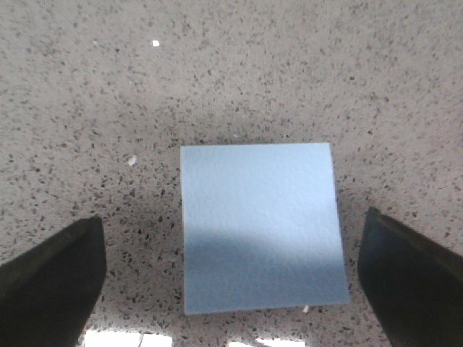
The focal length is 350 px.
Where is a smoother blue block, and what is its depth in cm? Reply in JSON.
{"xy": [264, 247], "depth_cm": 12.9}
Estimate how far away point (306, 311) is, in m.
0.182
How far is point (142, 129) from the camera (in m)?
0.199
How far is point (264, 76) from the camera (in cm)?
21.5
